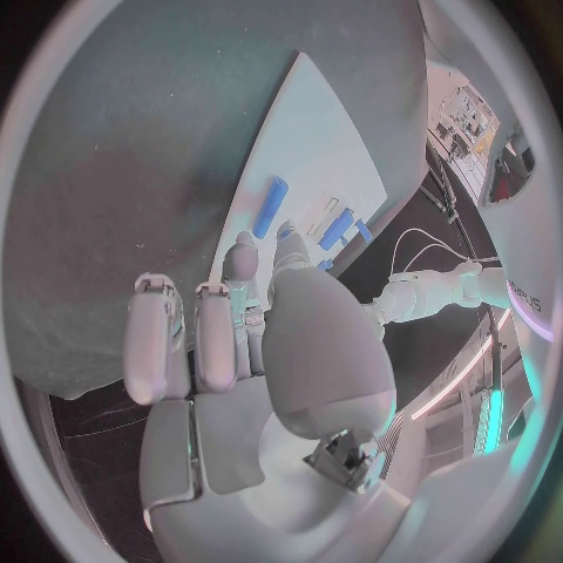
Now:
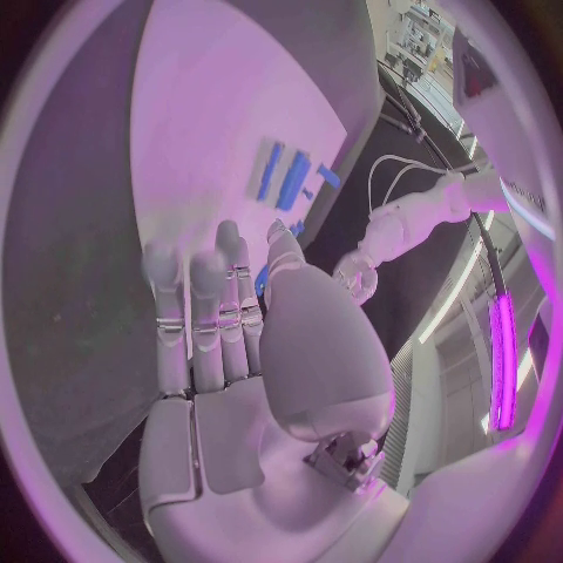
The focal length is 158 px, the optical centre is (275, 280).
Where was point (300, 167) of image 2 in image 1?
[345, 219]
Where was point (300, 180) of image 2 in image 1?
[343, 230]
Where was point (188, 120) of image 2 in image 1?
[287, 163]
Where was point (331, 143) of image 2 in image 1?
[371, 205]
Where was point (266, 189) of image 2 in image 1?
[315, 228]
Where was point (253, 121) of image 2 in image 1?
[323, 177]
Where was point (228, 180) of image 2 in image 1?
[293, 211]
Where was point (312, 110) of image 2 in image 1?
[364, 178]
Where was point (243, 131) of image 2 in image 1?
[314, 182]
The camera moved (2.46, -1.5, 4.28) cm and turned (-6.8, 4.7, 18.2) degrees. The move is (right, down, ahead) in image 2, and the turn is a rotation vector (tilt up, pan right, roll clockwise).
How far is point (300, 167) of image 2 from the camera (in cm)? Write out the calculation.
Match in image 1: (345, 219)
Lens distortion: too large to triangulate
Depth by eye ~ 16.4 cm
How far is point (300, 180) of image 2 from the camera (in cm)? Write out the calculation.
Match in image 1: (343, 230)
Lens distortion: too large to triangulate
Depth by eye ~ 17.9 cm
